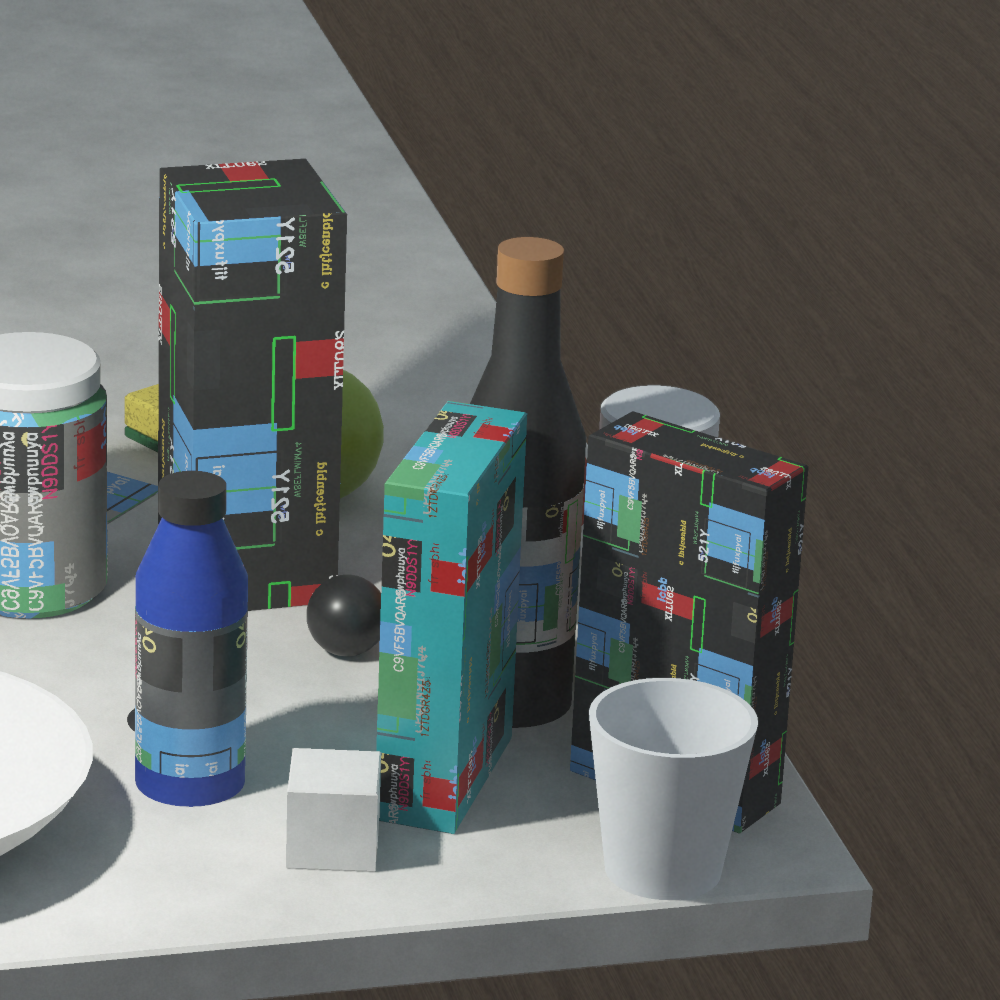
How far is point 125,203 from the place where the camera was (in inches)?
95.95

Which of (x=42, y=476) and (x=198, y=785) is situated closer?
(x=198, y=785)

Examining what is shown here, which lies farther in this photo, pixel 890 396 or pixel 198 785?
pixel 890 396

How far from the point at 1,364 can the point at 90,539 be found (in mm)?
98

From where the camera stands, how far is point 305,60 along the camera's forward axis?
271.1 centimetres

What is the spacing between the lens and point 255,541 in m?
1.906

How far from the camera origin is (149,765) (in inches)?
68.45

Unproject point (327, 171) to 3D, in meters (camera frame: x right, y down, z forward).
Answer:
(-0.112, -0.214, 2.506)

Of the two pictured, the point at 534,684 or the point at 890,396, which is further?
the point at 890,396

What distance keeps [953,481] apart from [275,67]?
1404 mm

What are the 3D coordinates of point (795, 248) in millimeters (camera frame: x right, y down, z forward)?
(346, -295, 4507)

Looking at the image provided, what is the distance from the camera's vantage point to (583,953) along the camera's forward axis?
1680 millimetres

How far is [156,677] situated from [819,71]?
3.500 m

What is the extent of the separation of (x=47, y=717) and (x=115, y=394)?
0.446 meters

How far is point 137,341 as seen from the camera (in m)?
2.232

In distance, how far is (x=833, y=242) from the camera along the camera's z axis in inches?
178.35

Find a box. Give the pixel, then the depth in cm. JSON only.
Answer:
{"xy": [449, 614], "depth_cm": 168.2}

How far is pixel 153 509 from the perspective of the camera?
2025 millimetres
